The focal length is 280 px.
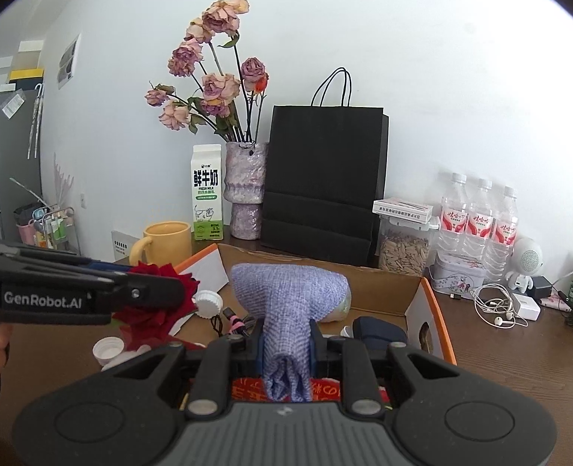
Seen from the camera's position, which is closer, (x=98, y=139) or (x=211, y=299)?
(x=211, y=299)

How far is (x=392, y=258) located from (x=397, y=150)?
24.7cm

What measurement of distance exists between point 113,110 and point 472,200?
140.4 centimetres

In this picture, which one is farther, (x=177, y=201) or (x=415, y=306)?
(x=177, y=201)

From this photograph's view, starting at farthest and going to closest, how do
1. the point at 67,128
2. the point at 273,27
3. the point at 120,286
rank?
1. the point at 67,128
2. the point at 273,27
3. the point at 120,286

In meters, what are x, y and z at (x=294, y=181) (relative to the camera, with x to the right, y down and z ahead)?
(0.018, -0.111, 0.592)

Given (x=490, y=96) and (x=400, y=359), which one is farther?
(x=490, y=96)

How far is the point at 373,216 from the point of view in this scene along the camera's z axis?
0.520 m

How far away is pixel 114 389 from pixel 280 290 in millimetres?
89

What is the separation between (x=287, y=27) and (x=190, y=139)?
18.35 inches

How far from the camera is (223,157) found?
0.696 m

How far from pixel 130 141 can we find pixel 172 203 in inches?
15.09

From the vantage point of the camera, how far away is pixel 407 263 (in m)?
0.503

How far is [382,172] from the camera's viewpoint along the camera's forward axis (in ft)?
1.746

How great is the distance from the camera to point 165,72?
0.839m

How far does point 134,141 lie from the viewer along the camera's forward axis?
987 mm

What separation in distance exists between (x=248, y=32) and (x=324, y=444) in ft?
2.917

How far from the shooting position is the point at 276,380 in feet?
0.323

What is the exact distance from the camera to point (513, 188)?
0.438 metres

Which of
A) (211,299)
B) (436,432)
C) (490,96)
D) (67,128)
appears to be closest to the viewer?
(436,432)

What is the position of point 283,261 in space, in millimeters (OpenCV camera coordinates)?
(-5, 42, 410)

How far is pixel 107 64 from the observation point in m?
1.006

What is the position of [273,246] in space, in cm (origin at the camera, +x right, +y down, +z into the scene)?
(-3.1, 3.1, 64.9)
